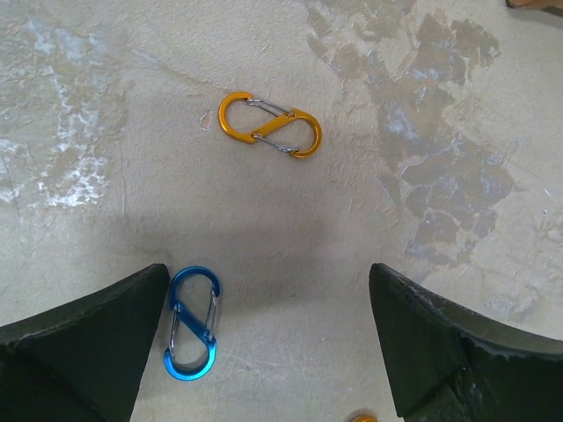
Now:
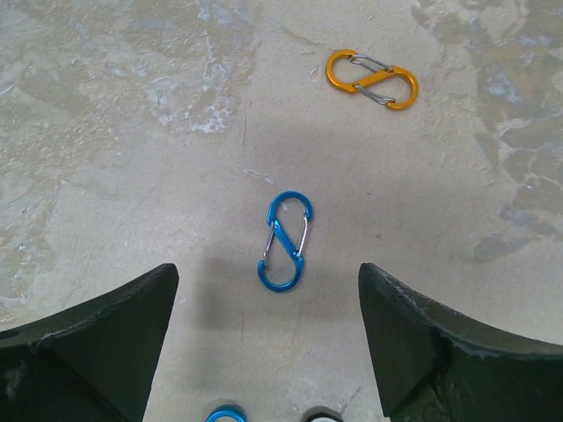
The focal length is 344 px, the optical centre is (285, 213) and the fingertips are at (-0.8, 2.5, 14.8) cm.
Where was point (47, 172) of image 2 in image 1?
out of view
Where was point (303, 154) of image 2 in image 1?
[202, 218]
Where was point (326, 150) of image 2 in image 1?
[228, 211]
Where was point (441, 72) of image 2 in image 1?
[342, 111]
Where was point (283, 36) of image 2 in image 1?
[161, 74]
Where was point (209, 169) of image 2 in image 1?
[85, 252]
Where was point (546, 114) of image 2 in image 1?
[439, 149]
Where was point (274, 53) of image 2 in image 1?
[152, 96]
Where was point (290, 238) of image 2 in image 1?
[197, 320]
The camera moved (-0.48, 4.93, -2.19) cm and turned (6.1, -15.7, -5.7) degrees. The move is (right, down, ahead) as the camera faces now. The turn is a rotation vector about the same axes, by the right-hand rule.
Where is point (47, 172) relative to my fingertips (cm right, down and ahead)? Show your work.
In image 1: out of view, so can't triangulate
Depth by eye ≈ 17.7 cm
Right of the camera ≈ -12.5 cm
Down from the camera ≈ -2.2 cm
From the fingertips = (right, down, depth) - fingertips = (-12.5, -2.2, 17.7) - (-0.8, 2.5, 14.8) = (-11.7, -4.7, 2.9) cm
Between the fingers? no
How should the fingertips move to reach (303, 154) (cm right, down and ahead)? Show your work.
In image 1: (202, 218)
Lens distortion: small
Corrected for the turn = (202, 218) rotated by (-6.1, 15.7, 5.7) degrees = (296, 251)
Disparity in y = 251 - 154 = 97 px
Pixels from centre = 251 - 213 = 38 px
Depth = (focal length × move down - pixels from centre × move ahead) / disparity = (344 × 4.93 - 38 × (-2.19)) / 97 = (1695.92 - (-83.22)) / 97 = 1779.14 / 97 = 18.3 cm
Right of the camera = (x - centre x) × depth / focal length = (303 - 285) × 18.3 / 344 = 1.0 cm
Down from the camera = (y - centre y) × depth / focal length = (154 - 213) × 18.3 / 344 = -3.1 cm
From the fingertips = (right, down, depth) - fingertips = (1.0, -3.1, 18.3) - (-0.8, 2.5, 14.8) = (1.8, -5.6, 3.5) cm
Between the fingers? no
